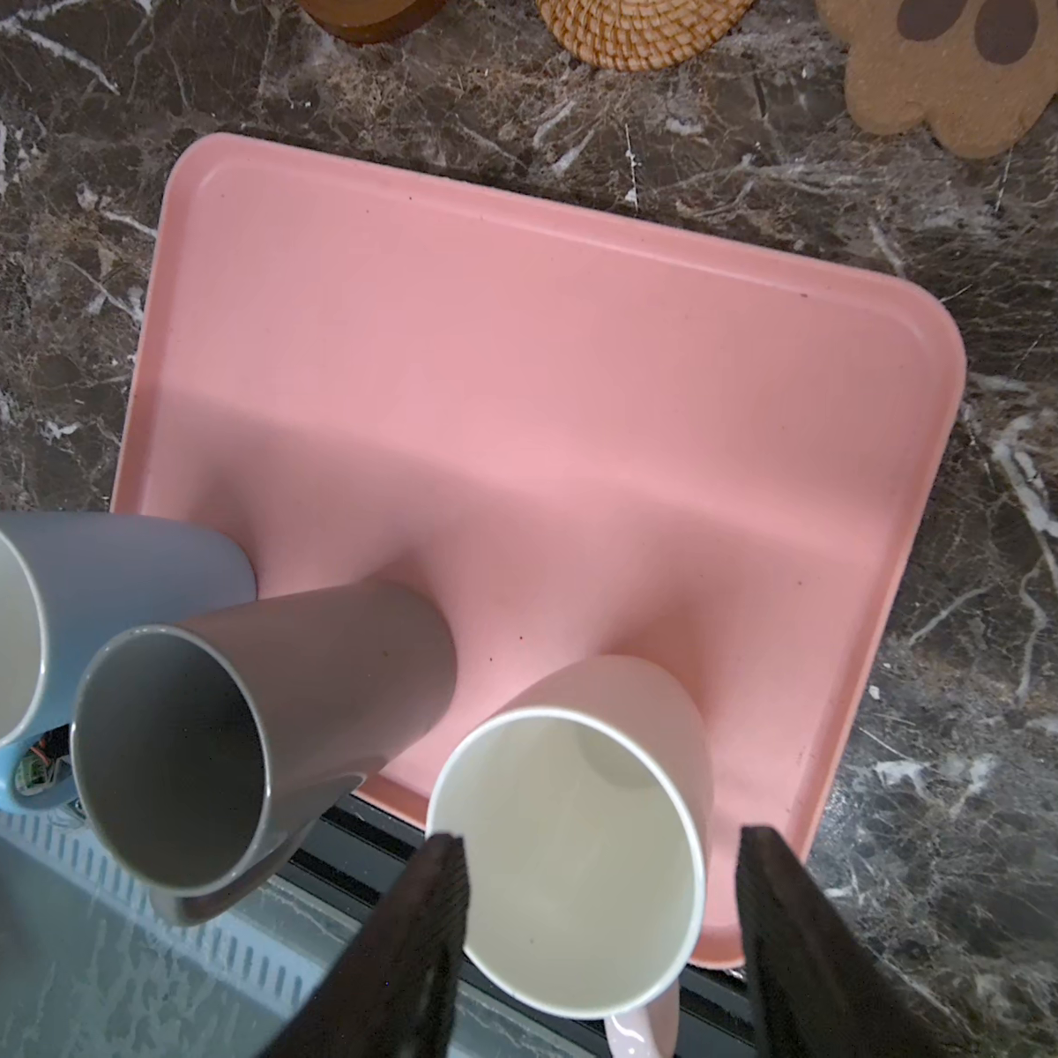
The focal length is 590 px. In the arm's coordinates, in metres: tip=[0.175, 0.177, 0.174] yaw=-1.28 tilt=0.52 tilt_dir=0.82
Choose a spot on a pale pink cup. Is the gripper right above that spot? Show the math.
Pale pink cup: at (554, 839)
Spot straight below the gripper: (705, 642)
Error right in the picture ~ -0.050 m
Error up in the picture ~ -0.060 m
Picture right, in the arm's axes = (cos(yaw), sin(yaw)) = (cos(-1.28), sin(-1.28)) = (0.287, -0.958)
Picture up, in the arm's axes = (-sin(yaw), cos(yaw)) = (0.958, 0.287)
Move = error right * picture right + error up * picture up = -0.050 * (0.287, -0.958) + (-0.060) * (0.958, 0.287) = (-0.072, 0.031) m
Target = tip + move = (0.175, 0.177) + (-0.072, 0.031) = (0.103, 0.208) m
Length of the move = sqrt((-0.072)**2 + 0.031**2) = 0.078 m
Lined up (within 0.02 m)? 0.078 >= 0.02, so no
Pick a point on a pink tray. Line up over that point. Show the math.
Pink tray: at (600, 424)
Spot straight below the gripper: (705, 642)
Error right in the picture ~ -0.046 m
Error up in the picture ~ 0.088 m
Picture right, in the arm's axes = (cos(yaw), sin(yaw)) = (cos(-1.28), sin(-1.28)) = (0.287, -0.958)
Picture up, in the arm's axes = (-sin(yaw), cos(yaw)) = (0.958, 0.287)
Move = error right * picture right + error up * picture up = -0.046 * (0.287, -0.958) + 0.088 * (0.958, 0.287) = (0.071, 0.069) m
Target = tip + move = (0.175, 0.177) + (0.071, 0.069) = (0.246, 0.246) m
Length of the move = sqrt(0.071**2 + 0.069**2) = 0.099 m
Lined up before moving (within 0.02 m)? 0.099 >= 0.02, so no
